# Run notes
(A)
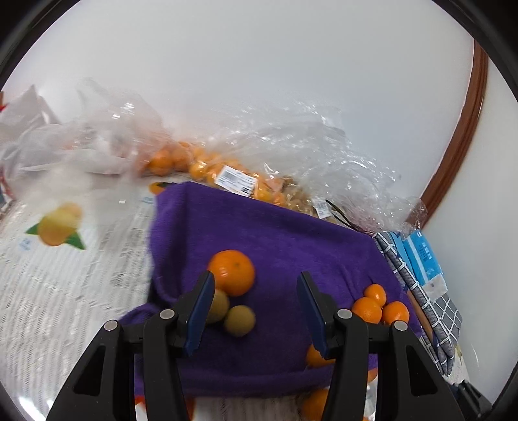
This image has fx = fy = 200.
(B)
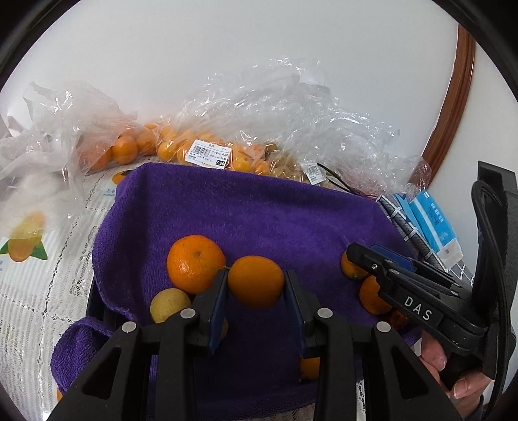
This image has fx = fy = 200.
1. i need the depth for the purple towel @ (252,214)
21.7 centimeters
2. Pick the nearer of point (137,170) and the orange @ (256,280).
the orange @ (256,280)
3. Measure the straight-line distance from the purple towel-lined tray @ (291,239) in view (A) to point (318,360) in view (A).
17.3 centimeters
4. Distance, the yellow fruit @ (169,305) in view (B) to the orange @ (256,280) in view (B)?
5.2 centimeters
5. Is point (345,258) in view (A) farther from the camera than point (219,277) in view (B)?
yes
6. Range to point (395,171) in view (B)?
43.1 centimeters
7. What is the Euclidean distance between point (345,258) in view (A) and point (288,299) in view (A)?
14.6 centimeters
